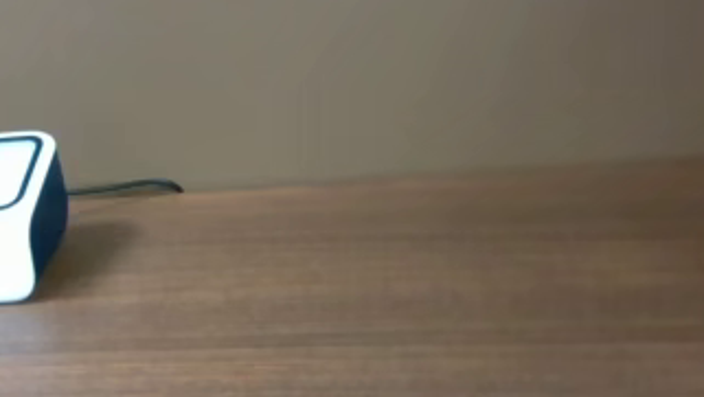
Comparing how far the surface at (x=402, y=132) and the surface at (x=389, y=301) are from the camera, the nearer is the surface at (x=389, y=301).
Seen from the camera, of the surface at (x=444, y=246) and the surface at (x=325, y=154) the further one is the surface at (x=325, y=154).
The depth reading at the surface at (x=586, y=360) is 40.9 cm.
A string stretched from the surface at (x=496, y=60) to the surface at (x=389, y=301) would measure 24.8 cm.
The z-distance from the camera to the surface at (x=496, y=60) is 60.8 cm.
